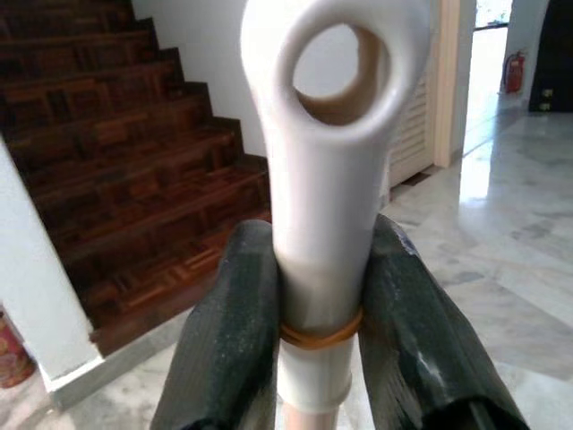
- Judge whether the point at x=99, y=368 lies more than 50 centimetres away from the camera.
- Yes
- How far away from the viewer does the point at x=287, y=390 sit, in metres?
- 0.100 metres
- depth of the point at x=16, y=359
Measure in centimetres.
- 109.2 centimetres
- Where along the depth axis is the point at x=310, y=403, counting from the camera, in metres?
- 0.101 metres
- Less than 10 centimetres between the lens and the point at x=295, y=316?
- Yes
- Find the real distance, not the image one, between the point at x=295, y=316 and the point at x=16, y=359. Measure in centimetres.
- 135.9 centimetres
